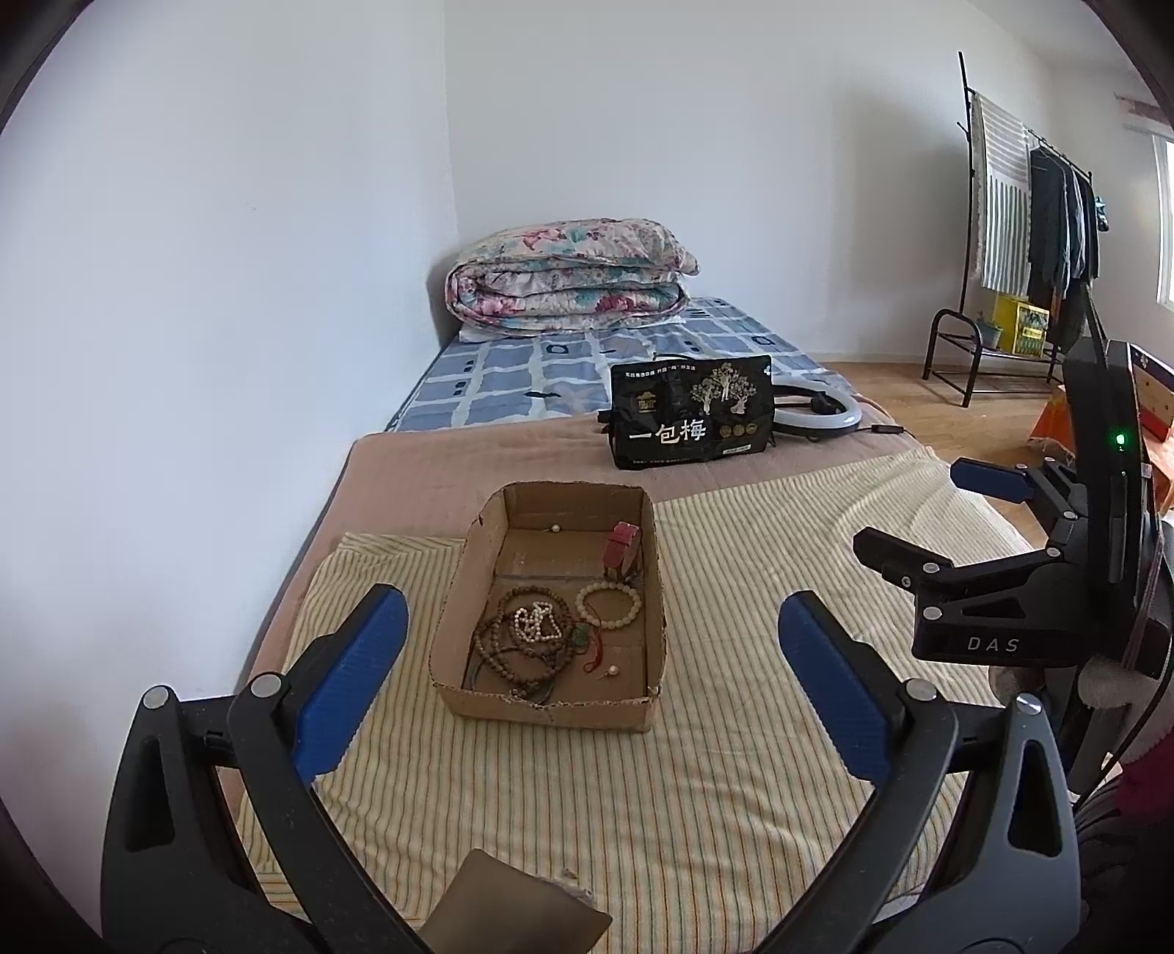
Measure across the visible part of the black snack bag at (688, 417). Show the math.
Actual size ≈ 14.8 cm
Opposite edges: (682, 357), (693, 461)
Apparent size = sqrt((693 - 682)^2 + (461 - 357)^2) = 105 px
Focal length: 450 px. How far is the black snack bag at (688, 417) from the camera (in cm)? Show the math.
Distance from the camera = focal length * actual size / apparent size = 450 * 14.8 / 105 = 63.4 cm
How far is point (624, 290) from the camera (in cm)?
127.9
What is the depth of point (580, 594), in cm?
43.0
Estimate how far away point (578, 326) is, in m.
1.309
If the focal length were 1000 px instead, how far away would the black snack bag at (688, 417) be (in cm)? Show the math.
Distance from the camera = focal length * actual size / apparent size = 1000 * 14.8 / 105 = 141.0 cm
